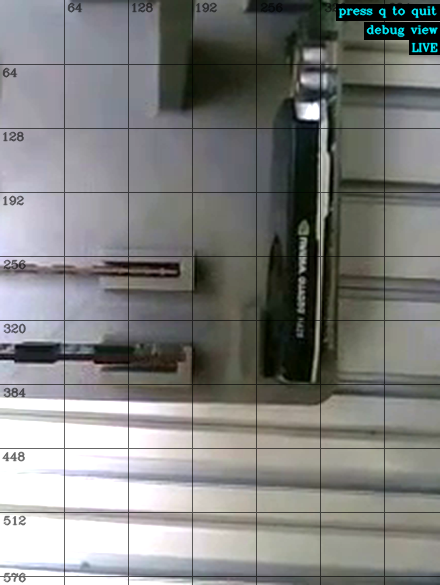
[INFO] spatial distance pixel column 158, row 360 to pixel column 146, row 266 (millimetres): 38
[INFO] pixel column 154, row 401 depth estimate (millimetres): 324
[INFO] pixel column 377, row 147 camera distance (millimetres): 333
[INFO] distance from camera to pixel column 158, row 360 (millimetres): 317
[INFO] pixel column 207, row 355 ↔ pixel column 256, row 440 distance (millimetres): 40
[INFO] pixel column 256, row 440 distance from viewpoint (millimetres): 329
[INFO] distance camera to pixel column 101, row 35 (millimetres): 319
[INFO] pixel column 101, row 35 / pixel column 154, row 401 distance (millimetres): 148
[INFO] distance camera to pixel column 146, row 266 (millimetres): 311
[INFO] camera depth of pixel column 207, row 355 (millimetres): 324
